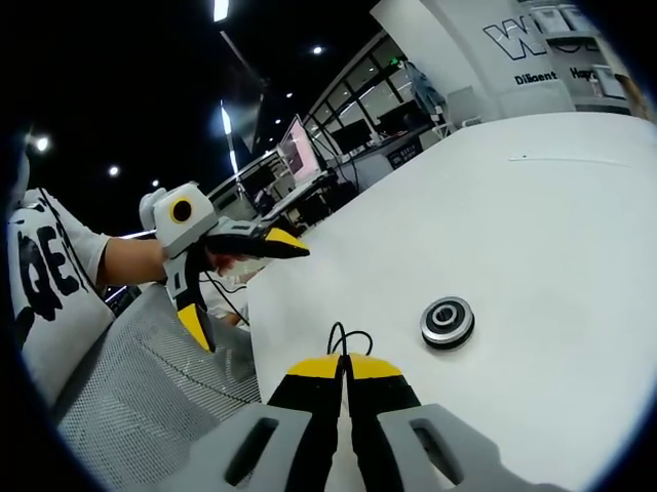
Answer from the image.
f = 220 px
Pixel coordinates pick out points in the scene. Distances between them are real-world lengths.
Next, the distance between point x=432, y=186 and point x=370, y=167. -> Measured in 3D, the distance from point x=432, y=186 to point x=370, y=167 is 1.86 meters.
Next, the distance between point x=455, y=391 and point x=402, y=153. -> Measured in 3D, the distance from point x=455, y=391 to point x=402, y=153 is 2.21 meters.
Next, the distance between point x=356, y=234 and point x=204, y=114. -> Measured in 3D, the distance from point x=356, y=234 to point x=204, y=114 is 3.55 meters.
